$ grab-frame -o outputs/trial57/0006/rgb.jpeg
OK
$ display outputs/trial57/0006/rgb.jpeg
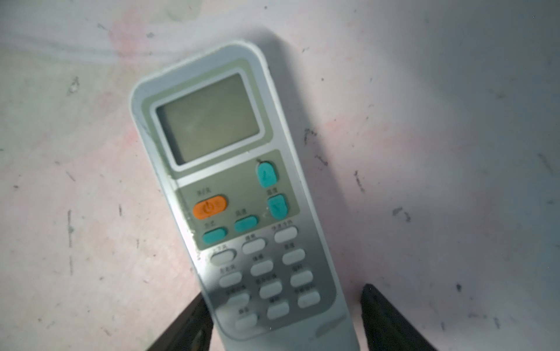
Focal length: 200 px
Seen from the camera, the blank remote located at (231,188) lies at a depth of eight centimetres.
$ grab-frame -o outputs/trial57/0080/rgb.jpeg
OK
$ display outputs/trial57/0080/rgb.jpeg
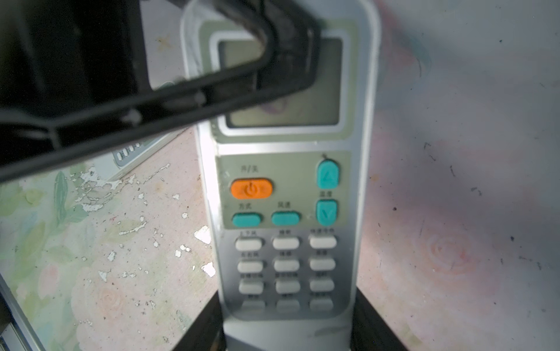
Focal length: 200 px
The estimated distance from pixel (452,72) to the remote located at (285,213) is twenty-three centimetres.
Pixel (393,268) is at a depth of nineteen centimetres.
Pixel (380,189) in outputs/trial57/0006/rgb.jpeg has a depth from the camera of nine centimetres.
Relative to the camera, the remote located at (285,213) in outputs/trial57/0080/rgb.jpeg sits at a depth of seven centimetres.
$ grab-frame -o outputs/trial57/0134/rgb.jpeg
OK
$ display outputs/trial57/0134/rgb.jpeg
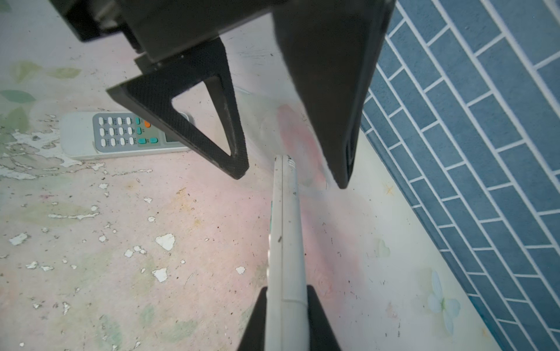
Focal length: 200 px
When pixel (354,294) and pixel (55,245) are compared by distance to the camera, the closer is pixel (55,245).
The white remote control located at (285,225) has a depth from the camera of ten centimetres.
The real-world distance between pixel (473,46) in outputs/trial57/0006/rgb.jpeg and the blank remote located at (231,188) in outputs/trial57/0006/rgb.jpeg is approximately twelve centimetres.
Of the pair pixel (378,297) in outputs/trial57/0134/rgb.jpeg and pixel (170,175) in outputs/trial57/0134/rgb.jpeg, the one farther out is pixel (378,297) in outputs/trial57/0134/rgb.jpeg.
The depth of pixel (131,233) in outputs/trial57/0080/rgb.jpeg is twenty-four centimetres.
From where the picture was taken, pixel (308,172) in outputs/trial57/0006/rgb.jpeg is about nine centimetres away.
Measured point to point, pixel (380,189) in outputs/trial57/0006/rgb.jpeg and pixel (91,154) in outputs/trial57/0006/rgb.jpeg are fourteen centimetres apart.
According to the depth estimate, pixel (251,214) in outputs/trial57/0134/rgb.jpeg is thirty centimetres from the camera.
